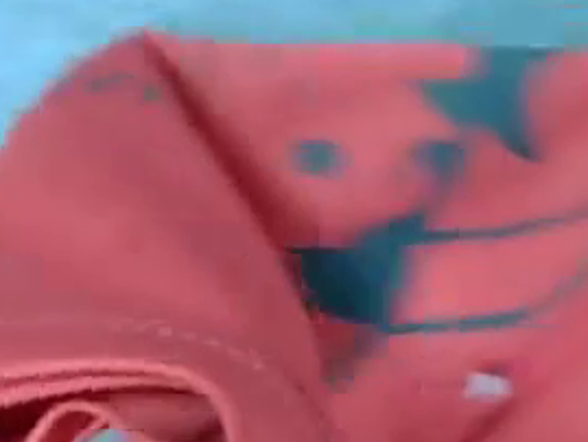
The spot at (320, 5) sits 236 mm from the camera.
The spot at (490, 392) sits 199 mm from the camera.
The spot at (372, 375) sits 196 mm from the camera.
